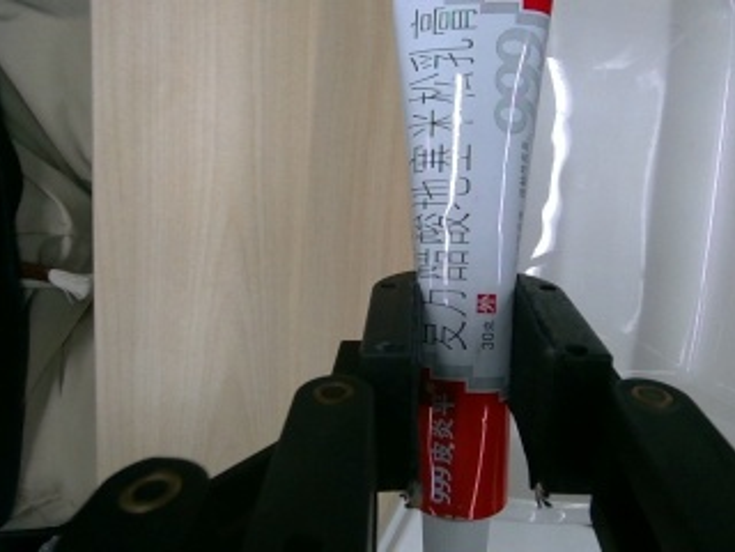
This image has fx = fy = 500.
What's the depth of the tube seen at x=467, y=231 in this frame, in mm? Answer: 84 mm
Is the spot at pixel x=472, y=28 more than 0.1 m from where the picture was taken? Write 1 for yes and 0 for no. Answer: 0
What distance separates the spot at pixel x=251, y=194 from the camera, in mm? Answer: 266 mm
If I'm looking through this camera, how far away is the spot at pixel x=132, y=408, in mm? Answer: 276 mm
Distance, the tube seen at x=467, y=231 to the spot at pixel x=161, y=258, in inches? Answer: 8.7 in
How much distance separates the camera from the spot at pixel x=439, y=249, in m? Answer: 0.086 m
